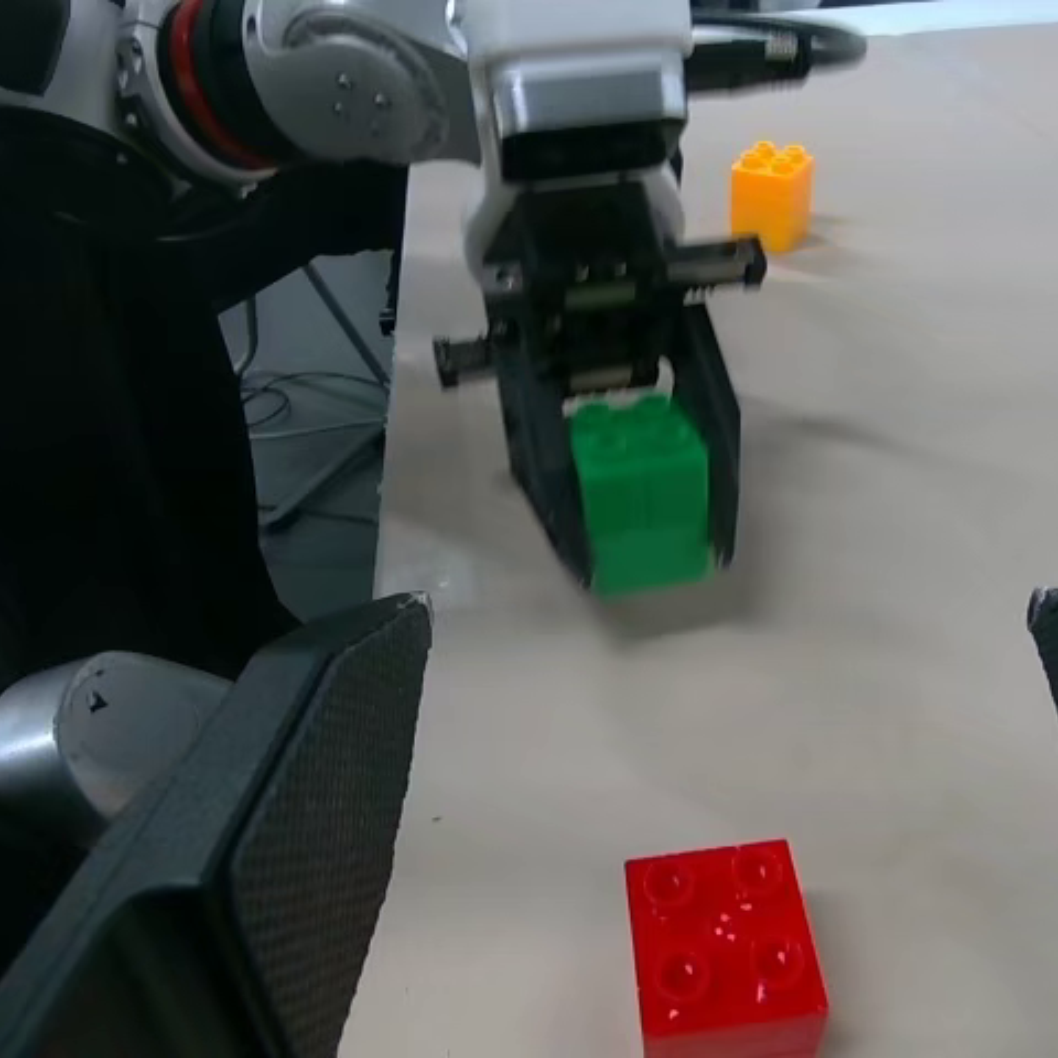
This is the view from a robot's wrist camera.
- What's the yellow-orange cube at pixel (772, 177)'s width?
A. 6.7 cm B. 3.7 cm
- B. 3.7 cm
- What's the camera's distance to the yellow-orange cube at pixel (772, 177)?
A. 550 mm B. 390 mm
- B. 390 mm
